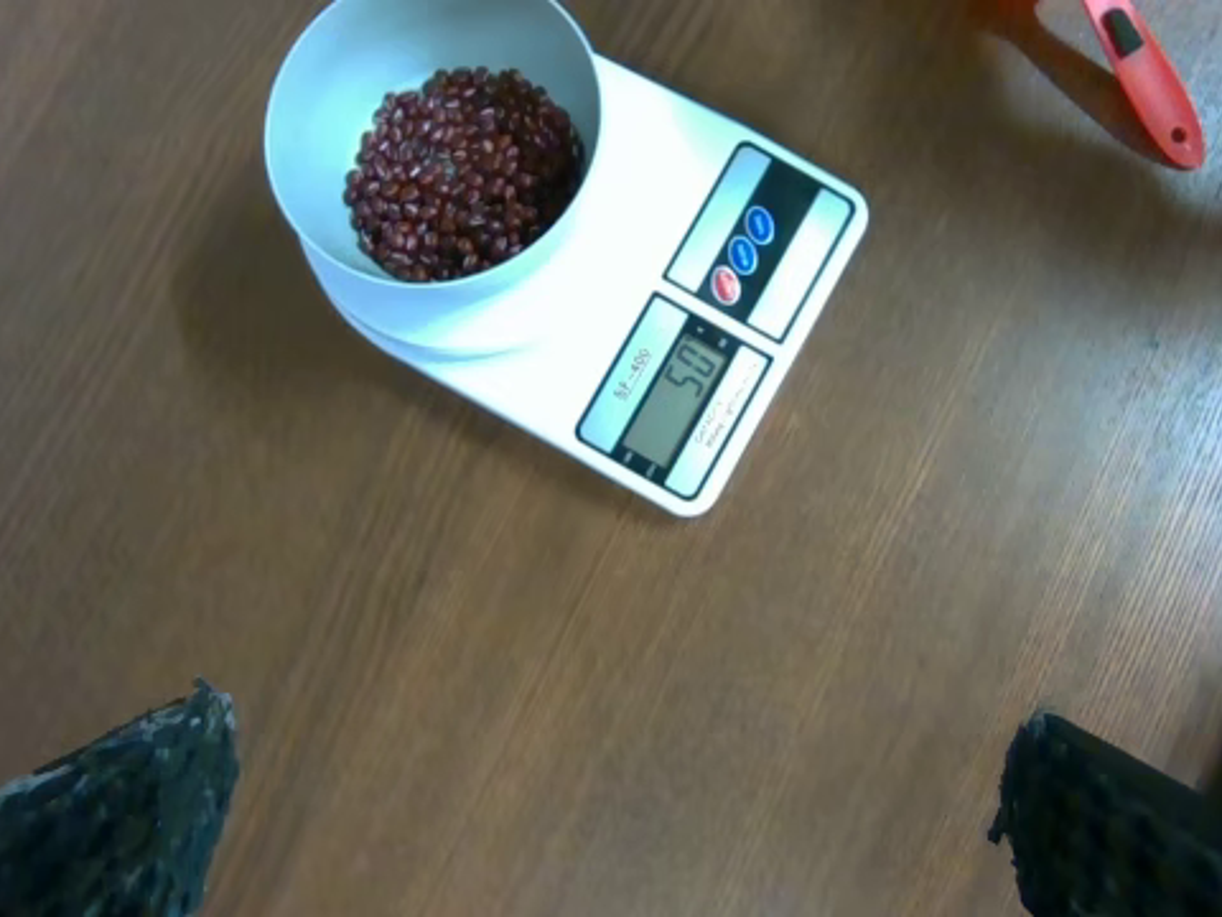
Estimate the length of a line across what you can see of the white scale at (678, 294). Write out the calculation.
True size ≈ 15.2 cm
Edges: (517, 423), (696, 106)
Apparent size = √((696 − 517)² + (423 − 106)²) = 364 px
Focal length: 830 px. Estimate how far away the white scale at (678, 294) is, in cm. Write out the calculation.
Depth = focal length × true size ÷ apparent size = 830 × 15.2 ÷ 364 = 34.7 cm
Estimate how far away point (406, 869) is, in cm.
33.4
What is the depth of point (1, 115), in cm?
39.6
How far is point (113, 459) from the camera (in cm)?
36.8
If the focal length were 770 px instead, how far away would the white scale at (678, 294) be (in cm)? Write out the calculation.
Depth = focal length × true size ÷ apparent size = 770 × 15.2 ÷ 364 = 32.2 cm
